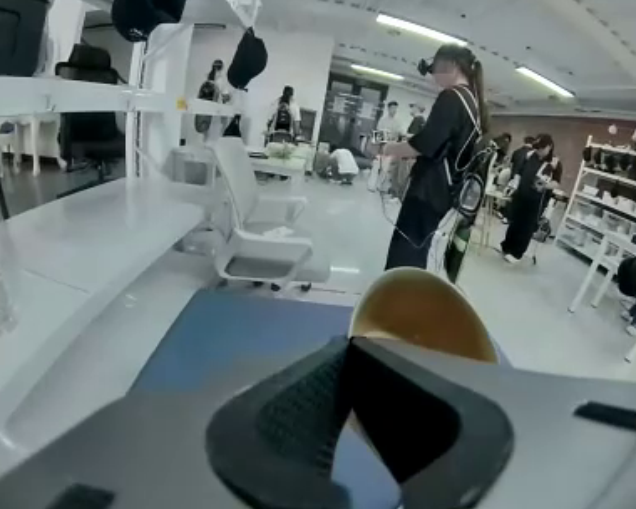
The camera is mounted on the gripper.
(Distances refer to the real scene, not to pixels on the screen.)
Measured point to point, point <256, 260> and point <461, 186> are 1.003 m apart.
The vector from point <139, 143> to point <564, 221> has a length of 5.387 m.
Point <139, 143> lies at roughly 1.194 m from the camera.
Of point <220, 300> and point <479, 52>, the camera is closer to point <220, 300>.
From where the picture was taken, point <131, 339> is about 0.878 m away.
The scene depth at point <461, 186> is 1.062 m.
